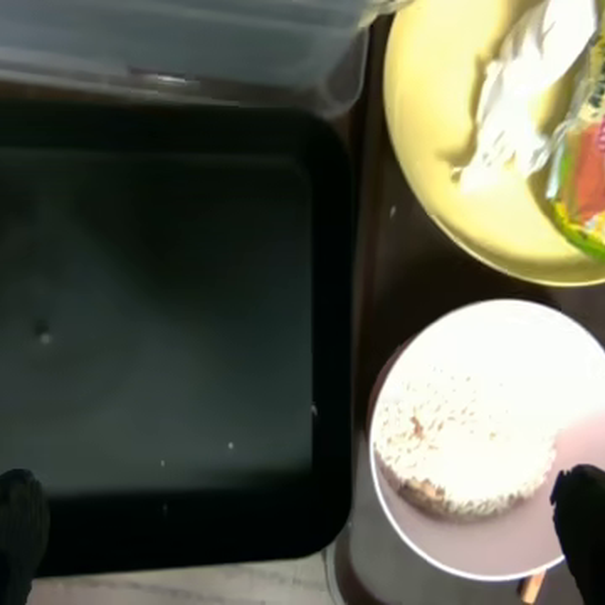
For the black tray near x=54, y=271 versus the round yellow plate near x=447, y=34 in the camera frame, the vertical direction is down.
In this photo, the way the white tissue must go, left or right, to reach the black tray near x=54, y=271 is left.
On the horizontal axis of the image, the gripper is positioned relative to the round yellow plate near x=447, y=34 on the left.
In image terms, the vertical direction the white tissue must move to reach the black tray near x=54, y=271 is down.
